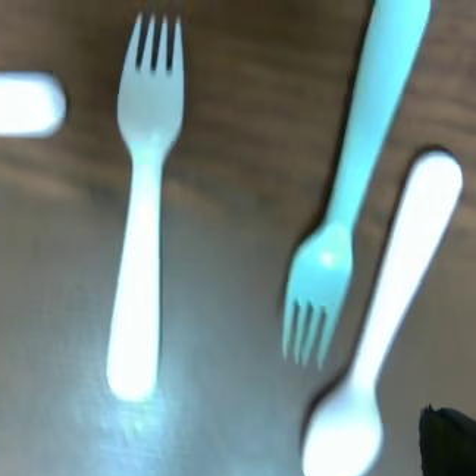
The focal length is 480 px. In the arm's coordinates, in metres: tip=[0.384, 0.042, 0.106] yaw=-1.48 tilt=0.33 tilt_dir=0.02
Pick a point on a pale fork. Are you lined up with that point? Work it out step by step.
Pale fork: at (322, 262)
Going straight down, the gripper lands at: (189, 307)
Error right in the image ≈ 0.056 m
Error up in the image ≈ 0.022 m
Image right, in the arm's axes = (cos(yaw), sin(yaw)) = (cos(-1.48), sin(-1.48)) = (0.091, -0.996)
Image up, in the arm's axes = (-sin(yaw), cos(yaw)) = (0.996, 0.091)
Move = error right × image right + error up × image up = 0.056 × (0.091, -0.996) + 0.022 × (0.996, 0.091) = (0.027, -0.054) m
New position = tip + move = (0.384, 0.042) + (0.027, -0.054) = (0.411, -0.012) m
Distance to move = √(0.027² + (-0.054)²) = 0.060 m
Lined up (within 0.02 m)? 0.060 ≥ 0.02, so no
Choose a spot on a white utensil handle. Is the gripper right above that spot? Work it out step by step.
White utensil handle: at (132, 332)
Going straight down, the gripper lands at: (189, 307)
Error right in the image ≈ -0.025 m
Error up in the image ≈ -0.011 m
Image right, in the arm's axes = (cos(yaw), sin(yaw)) = (cos(-1.48), sin(-1.48)) = (0.091, -0.996)
Image up, in the arm's axes = (-sin(yaw), cos(yaw)) = (0.996, 0.091)
Move = error right × image right + error up × image up = -0.025 × (0.091, -0.996) + (-0.011) × (0.996, 0.091) = (-0.013, 0.024) m
New position = tip + move = (0.384, 0.042) + (-0.013, 0.024) = (0.371, 0.066) m
Distance to move = √((-0.013)² + 0.024²) = 0.027 m
Lined up (within 0.02 m)? 0.027 ≥ 0.02, so no
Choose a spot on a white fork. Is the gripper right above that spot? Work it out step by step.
White fork: at (153, 85)
Going straight down, the gripper lands at: (189, 307)
Error right in the image ≈ -0.016 m
Error up in the image ≈ 0.093 m
Image right, in the arm's axes = (cos(yaw), sin(yaw)) = (cos(-1.48), sin(-1.48)) = (0.091, -0.996)
Image up, in the arm's axes = (-sin(yaw), cos(yaw)) = (0.996, 0.091)
Move = error right × image right + error up × image up = -0.016 × (0.091, -0.996) + 0.093 × (0.996, 0.091) = (0.091, 0.024) m
New position = tip + move = (0.384, 0.042) + (0.091, 0.024) = (0.475, 0.066) m
Distance to move = √(0.091² + 0.024²) = 0.094 m
Lined up (within 0.02 m)? 0.094 ≥ 0.02, so no
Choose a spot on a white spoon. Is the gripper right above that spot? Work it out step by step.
White spoon: at (345, 428)
Going straight down, the gripper lands at: (189, 307)
Error right in the image ≈ 0.070 m
Error up in the image ≈ -0.055 m
Image right, in the arm's axes = (cos(yaw), sin(yaw)) = (cos(-1.48), sin(-1.48)) = (0.091, -0.996)
Image up, in the arm's axes = (-sin(yaw), cos(yaw)) = (0.996, 0.091)
Move = error right × image right + error up × image up = 0.070 × (0.091, -0.996) + (-0.055) × (0.996, 0.091) = (-0.048, -0.075) m
New position = tip + move = (0.384, 0.042) + (-0.048, -0.075) = (0.336, -0.033) m
Distance to move = √((-0.048)² + (-0.075)²) = 0.089 m
Lined up (within 0.02 m)? 0.089 ≥ 0.02, so no
